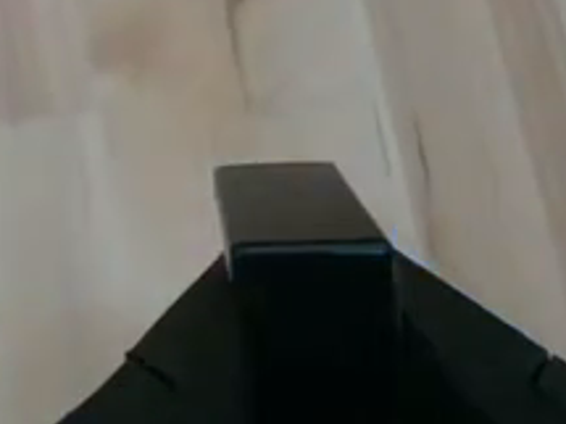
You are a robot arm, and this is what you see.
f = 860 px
does the camera sit more than 110 mm from the point at [22, 356]
a: Yes
b: No
a: Yes
Quick check: how far is the point at [298, 22] from the point at [356, 19]?
19 mm.
The point at [298, 22]: less than 650 mm from camera?
a: No
b: Yes
b: Yes
Estimate depth: the point at [240, 135].
a: 54 mm
b: 554 mm
c: 256 mm
d: 118 mm
c: 256 mm
Taking depth into account, what's the distance between the point at [188, 11] and the point at [240, 135]?
a: 42 mm
b: 24 mm
c: 14 mm
a: 42 mm
